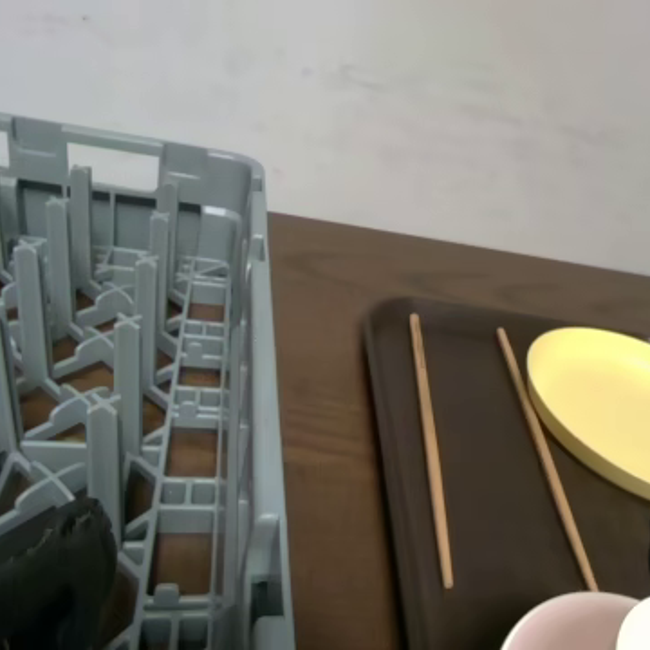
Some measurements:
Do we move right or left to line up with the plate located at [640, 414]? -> right
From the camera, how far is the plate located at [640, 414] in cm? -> roughly 43 centimetres
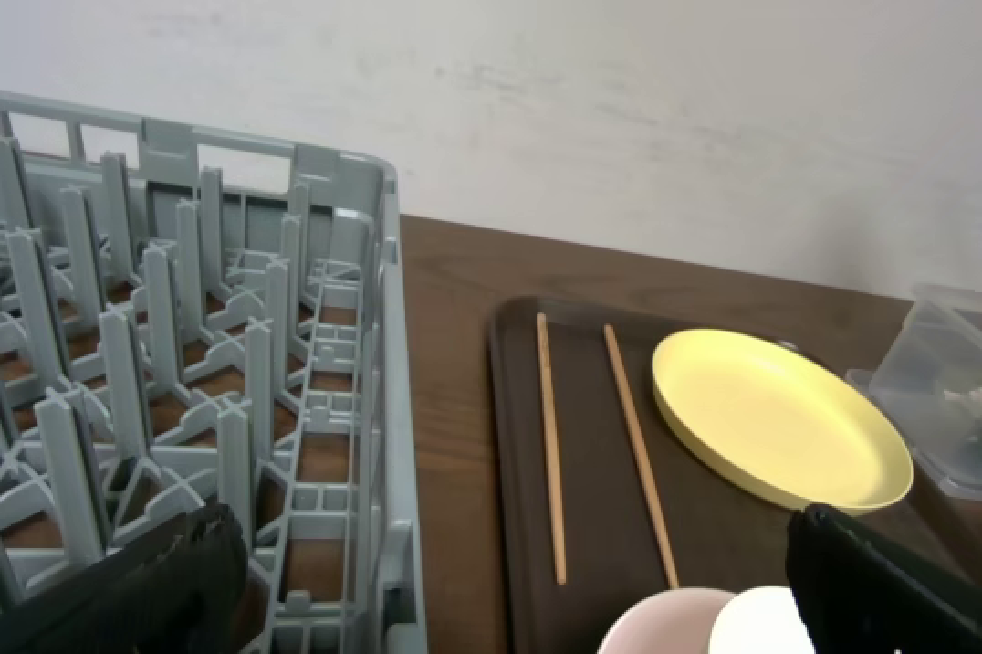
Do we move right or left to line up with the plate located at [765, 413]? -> right
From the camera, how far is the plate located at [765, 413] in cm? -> roughly 44 centimetres
